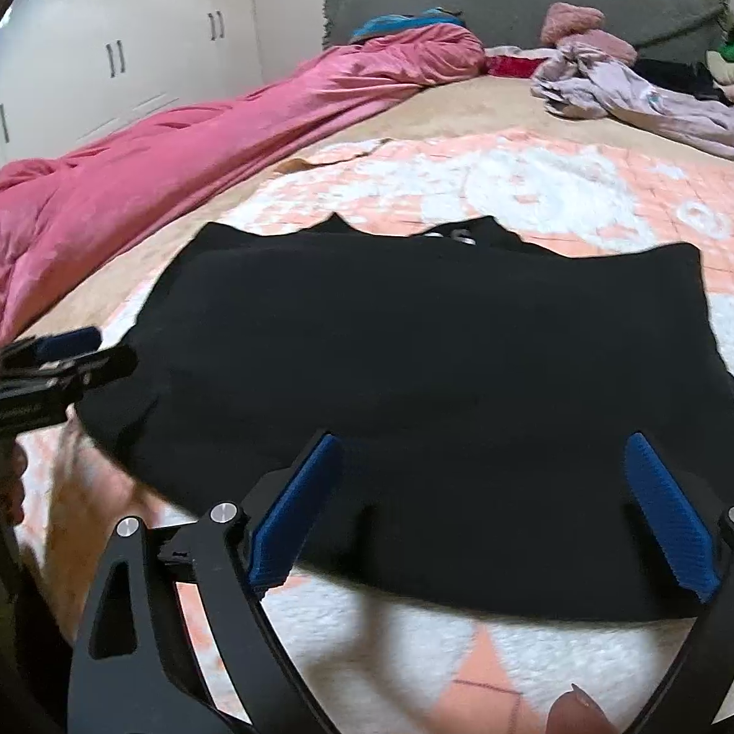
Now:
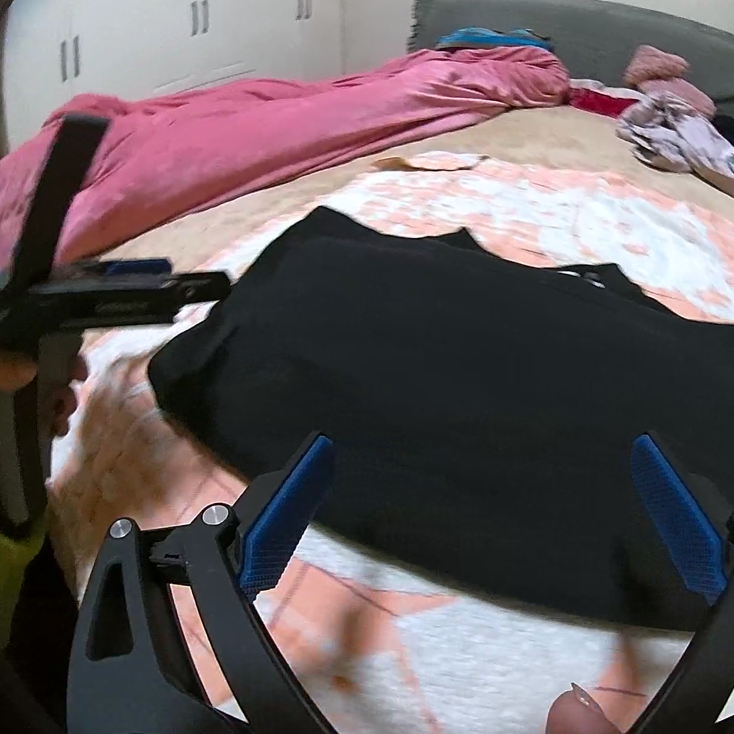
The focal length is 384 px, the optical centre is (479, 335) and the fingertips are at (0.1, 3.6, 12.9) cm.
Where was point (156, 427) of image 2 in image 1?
[106, 475]
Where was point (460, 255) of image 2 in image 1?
[333, 240]
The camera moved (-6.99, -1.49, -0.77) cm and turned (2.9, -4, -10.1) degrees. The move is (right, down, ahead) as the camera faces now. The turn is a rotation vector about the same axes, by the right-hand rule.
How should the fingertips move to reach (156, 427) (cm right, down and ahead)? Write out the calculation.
In image 1: (106, 475)
Lens distortion: too large to triangulate
Depth ≈ 17.6 cm
Right of the camera ≈ -20.8 cm
Down from the camera ≈ 6.0 cm
From the fingertips = (right, down, depth) − fingertips = (-20.8, 6.0, 17.6) − (0.1, 3.6, 12.9) = (-20.9, 2.4, 4.7) cm
Between the fingers? no
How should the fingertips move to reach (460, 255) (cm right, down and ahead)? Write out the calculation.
In image 1: (333, 240)
Lens distortion: too large to triangulate
Depth ≈ 29.6 cm
Right of the camera = (x − centre x) × depth ÷ focal length = (460 − 479) × 29.6 ÷ 384 = -1.5 cm
Down from the camera = (y − centre y) × depth ÷ focal length = (255 − 335) × 29.6 ÷ 384 = -6.2 cm
From the fingertips = (right, down, depth) − fingertips = (-1.5, -6.2, 29.6) − (0.1, 3.6, 12.9) = (-1.6, -9.8, 16.7) cm
Between the fingers? no
